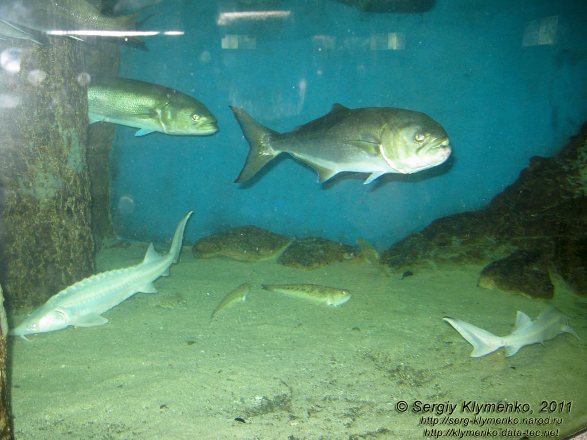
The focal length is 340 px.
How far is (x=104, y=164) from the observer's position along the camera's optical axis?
7.56 meters

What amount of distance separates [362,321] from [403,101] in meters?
4.48

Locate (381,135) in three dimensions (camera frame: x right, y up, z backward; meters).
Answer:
(0.91, 0.87, -3.49)

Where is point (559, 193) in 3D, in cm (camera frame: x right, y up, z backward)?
(453, 44, -574)

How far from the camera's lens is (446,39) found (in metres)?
6.29

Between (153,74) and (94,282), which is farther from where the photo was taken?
(153,74)

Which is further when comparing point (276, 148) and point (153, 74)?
point (153, 74)

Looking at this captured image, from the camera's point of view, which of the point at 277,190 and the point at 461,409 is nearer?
the point at 461,409

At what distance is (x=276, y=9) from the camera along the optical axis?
6.81 meters

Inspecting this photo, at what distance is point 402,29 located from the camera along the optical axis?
20.9 ft

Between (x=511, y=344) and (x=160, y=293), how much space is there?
427 centimetres

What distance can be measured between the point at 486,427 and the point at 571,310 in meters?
3.15

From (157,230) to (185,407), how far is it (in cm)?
587

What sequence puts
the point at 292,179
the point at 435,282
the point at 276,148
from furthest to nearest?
the point at 292,179 → the point at 435,282 → the point at 276,148

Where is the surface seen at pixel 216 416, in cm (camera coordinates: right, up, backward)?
(-56, -143, -245)

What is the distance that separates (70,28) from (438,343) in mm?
5266

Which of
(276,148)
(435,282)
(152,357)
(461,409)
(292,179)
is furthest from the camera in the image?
(292,179)

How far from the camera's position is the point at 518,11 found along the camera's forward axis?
6152 mm

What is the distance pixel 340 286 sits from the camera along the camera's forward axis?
517 centimetres

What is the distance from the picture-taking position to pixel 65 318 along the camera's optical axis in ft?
11.5

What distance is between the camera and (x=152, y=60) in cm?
719

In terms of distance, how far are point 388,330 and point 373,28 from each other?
559 centimetres

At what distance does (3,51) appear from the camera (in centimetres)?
370
